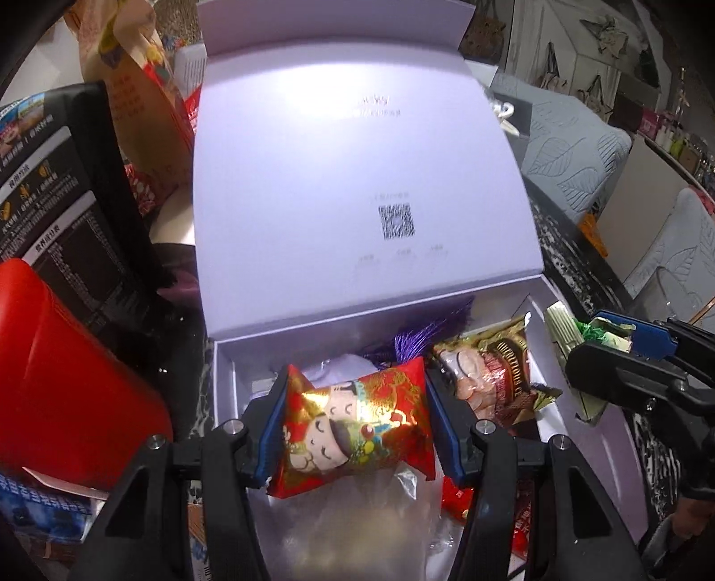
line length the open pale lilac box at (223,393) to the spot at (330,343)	2.6 inches
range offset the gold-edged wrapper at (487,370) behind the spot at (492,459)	3.1 inches
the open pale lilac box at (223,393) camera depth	4.8 inches
